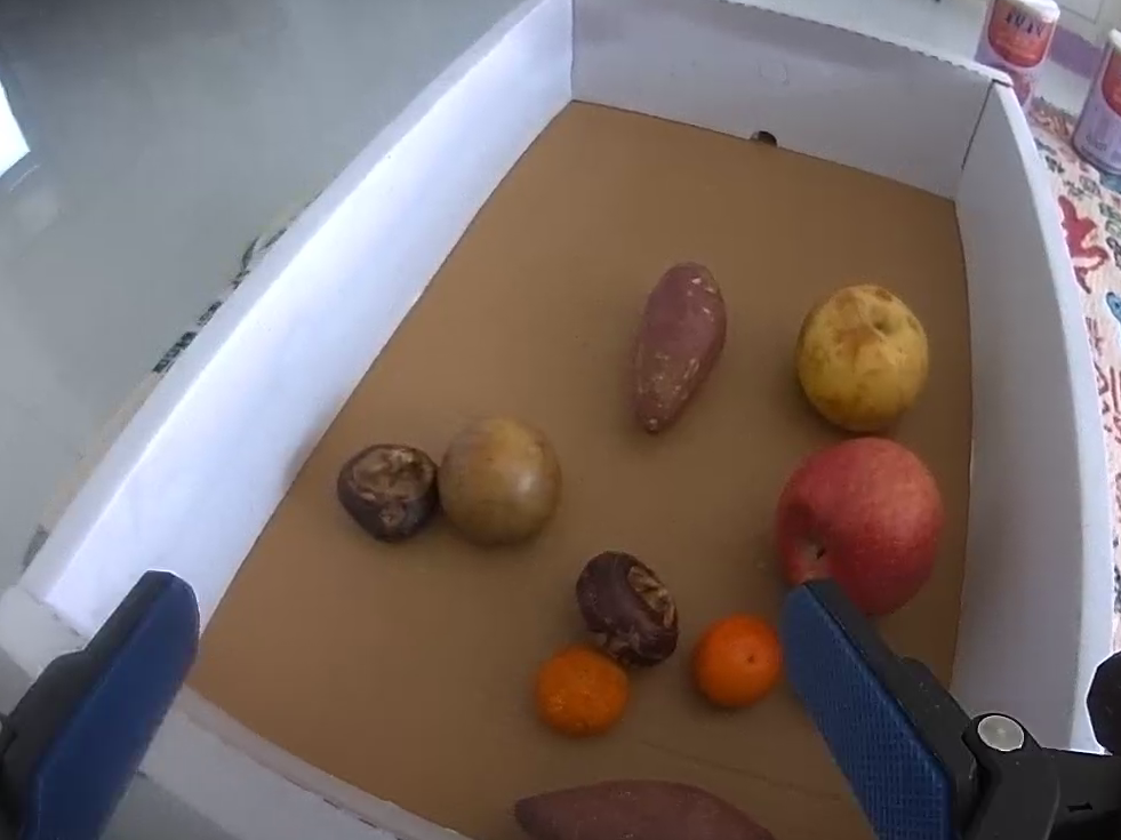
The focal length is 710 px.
Is the brown round fruit @ (496, 480)'s pixel column index in the image higher than the yellow apple's? Answer in JSON.
Answer:
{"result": "no"}
For a grab at the centre of this view, which way would the grab be too far relative to the yellow apple, right or left? Answer in JSON.
Answer:
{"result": "left"}
Poking the brown round fruit @ (496, 480) so it drifts toward the small orange @ (737, 650): right or left side, as the camera sees it? Answer in JSON.
Answer:
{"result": "left"}
If objects in the photo were listed from top to bottom, which of the small orange @ (737, 650) or the yellow apple would come later? Answer in JSON.
Answer:
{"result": "the small orange"}
Suppose a robot drags the small orange @ (737, 650) a little to the left. Relative to the image, is that toward the centre or away from the centre? Answer in JSON.
Answer:
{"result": "toward the centre"}
